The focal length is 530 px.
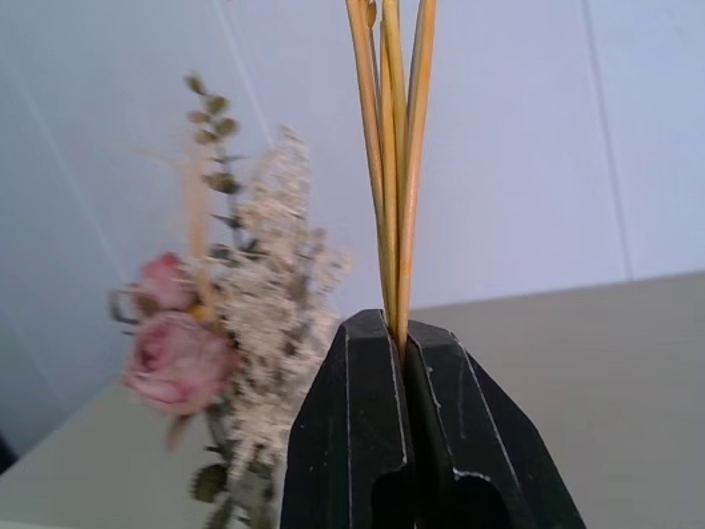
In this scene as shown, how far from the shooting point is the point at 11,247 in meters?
0.920

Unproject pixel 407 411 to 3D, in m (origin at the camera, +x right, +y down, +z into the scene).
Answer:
(0.007, 0.019, 0.067)

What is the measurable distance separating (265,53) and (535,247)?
0.397m

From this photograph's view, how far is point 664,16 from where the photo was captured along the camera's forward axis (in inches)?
19.67

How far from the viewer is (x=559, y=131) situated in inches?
22.78

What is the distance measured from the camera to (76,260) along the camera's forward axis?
0.893m

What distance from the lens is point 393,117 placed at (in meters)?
0.088

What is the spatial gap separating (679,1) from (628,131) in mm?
122

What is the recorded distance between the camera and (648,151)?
22.09 inches

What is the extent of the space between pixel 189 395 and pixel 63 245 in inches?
31.39

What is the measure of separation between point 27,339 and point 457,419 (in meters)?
1.182

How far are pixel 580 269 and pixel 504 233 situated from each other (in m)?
0.102

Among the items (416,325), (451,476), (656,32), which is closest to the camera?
(451,476)

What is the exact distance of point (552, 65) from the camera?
54.9 centimetres

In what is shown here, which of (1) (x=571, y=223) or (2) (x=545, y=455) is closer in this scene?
(2) (x=545, y=455)

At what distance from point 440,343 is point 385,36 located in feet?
0.161

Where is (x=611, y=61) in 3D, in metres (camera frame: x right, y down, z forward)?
(0.259, -0.203, 0.531)

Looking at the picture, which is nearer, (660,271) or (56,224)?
(660,271)

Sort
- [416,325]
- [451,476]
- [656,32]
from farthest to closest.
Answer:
[656,32], [416,325], [451,476]

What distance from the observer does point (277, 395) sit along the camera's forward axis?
0.764 feet

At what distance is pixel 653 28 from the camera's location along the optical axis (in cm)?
50.7

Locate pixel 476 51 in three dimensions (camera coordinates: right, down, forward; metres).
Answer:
(0.131, -0.226, 0.562)

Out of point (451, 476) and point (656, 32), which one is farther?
point (656, 32)
